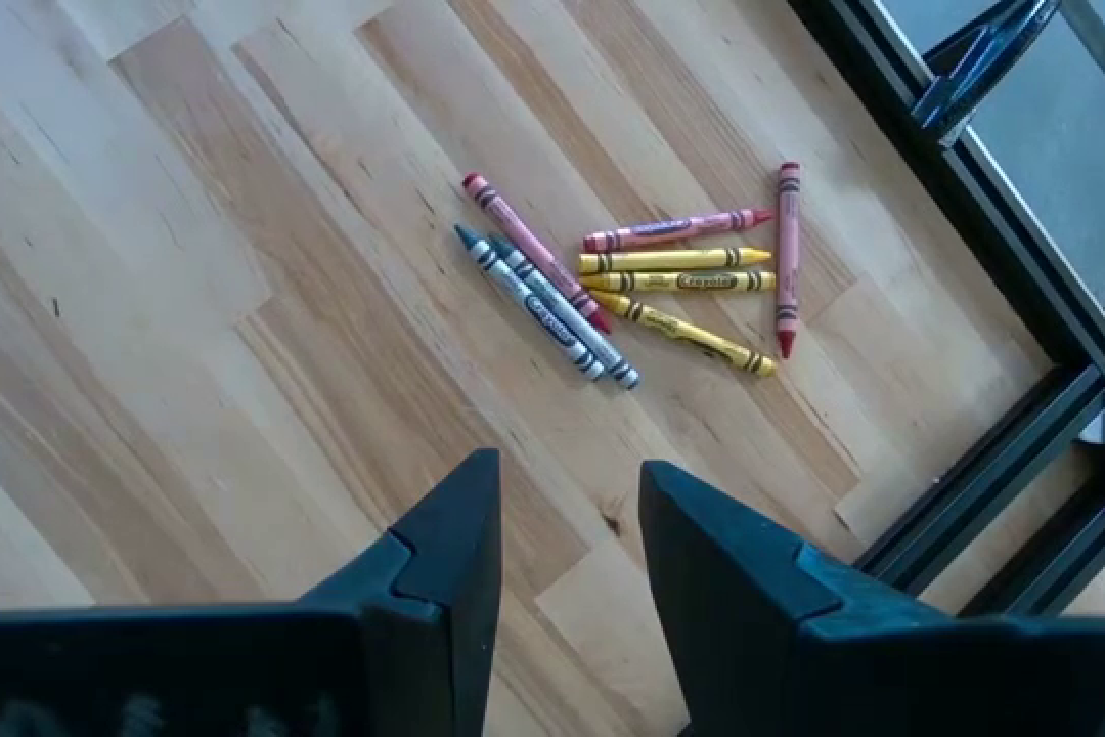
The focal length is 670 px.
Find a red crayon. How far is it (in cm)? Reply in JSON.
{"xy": [479, 187], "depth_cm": 28.6}
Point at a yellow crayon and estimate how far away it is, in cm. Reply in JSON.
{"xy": [752, 361], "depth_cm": 30.2}
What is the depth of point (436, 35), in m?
0.295
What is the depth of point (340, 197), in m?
0.284
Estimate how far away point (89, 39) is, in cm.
27.1
